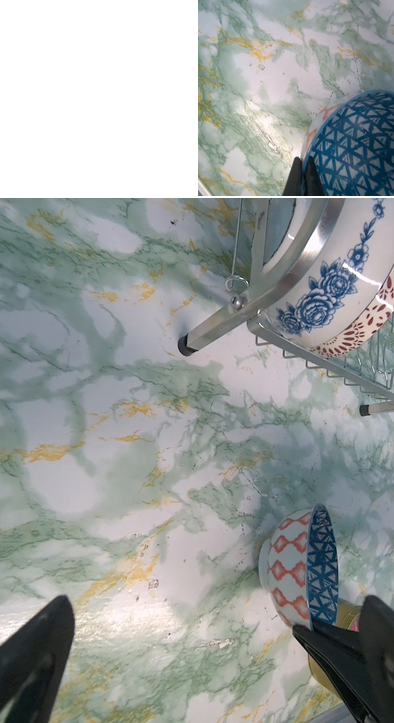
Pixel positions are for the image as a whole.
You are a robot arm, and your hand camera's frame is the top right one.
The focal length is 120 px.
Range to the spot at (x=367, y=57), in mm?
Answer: In this image, the depth of the spot at (x=367, y=57) is roughly 157 mm.
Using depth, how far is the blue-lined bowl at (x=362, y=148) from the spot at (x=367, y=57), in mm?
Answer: Between the blue-lined bowl at (x=362, y=148) and the spot at (x=367, y=57), the distance is 108 mm.
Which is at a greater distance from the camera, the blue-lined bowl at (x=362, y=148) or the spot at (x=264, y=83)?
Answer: Between the blue-lined bowl at (x=362, y=148) and the spot at (x=264, y=83), the object deeper in the scene is the spot at (x=264, y=83).
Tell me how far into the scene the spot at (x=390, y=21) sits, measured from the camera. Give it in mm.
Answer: The distance between the lens and the spot at (x=390, y=21) is 156 mm.
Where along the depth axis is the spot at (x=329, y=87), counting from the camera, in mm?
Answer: From where the picture was taken, the spot at (x=329, y=87) is about 160 mm away.
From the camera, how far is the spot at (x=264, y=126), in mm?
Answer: The depth of the spot at (x=264, y=126) is 165 mm.
